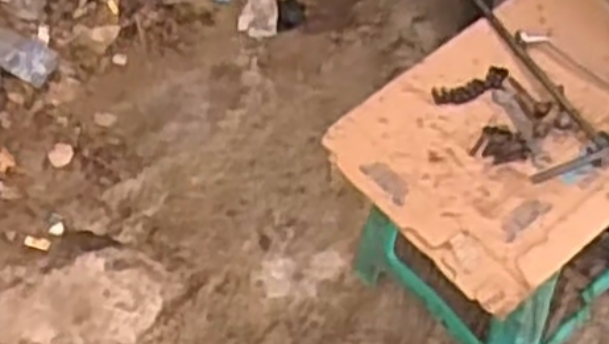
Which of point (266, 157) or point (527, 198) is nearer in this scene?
point (527, 198)

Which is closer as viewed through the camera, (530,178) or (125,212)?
(530,178)

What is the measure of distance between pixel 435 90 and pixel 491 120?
7.3 cm

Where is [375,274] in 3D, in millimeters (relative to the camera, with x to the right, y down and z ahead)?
(105, 154, 1472)

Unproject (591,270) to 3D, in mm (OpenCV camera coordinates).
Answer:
(432, 149, 1473)

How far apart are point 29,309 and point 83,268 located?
9.7 cm

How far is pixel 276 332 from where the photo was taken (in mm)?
1472

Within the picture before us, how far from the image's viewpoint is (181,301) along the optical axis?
4.937 feet

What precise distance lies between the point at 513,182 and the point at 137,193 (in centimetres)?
71.5

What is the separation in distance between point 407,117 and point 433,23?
2.067ft

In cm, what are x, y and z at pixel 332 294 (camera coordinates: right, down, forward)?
(4.3, 18.6, 149.5)

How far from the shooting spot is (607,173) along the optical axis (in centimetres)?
103.8

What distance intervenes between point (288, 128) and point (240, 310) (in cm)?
31.1

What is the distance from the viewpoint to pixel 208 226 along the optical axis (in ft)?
5.11

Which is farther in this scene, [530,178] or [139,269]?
[139,269]

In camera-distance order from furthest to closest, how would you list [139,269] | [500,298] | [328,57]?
[328,57], [139,269], [500,298]

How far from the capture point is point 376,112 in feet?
3.64

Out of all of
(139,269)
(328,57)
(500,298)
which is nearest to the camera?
(500,298)

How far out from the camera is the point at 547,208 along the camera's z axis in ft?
3.36

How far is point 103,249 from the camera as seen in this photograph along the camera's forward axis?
151.8 centimetres

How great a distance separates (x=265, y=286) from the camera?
59.47 inches

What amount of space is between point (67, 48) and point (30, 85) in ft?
0.29

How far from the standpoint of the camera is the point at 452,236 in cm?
101.5
